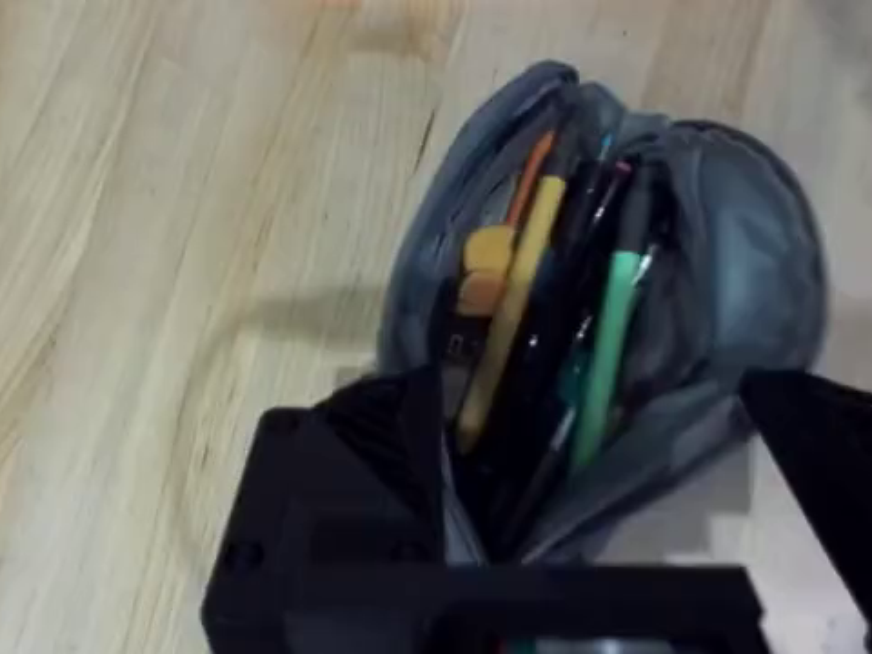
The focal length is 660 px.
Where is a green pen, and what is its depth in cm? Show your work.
Position in the image: (636, 247)
Edges: (589, 462), (653, 167)
Size in the image = √((653 − 589)² + (462 − 167)²) = 302 px
True size ≈ 11.5 cm
Depth = focal length × true size / size in the image = 660 × 11.5 / 302 = 25.1 cm
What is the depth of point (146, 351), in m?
0.301
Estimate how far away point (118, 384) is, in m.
0.300
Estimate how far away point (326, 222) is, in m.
0.302
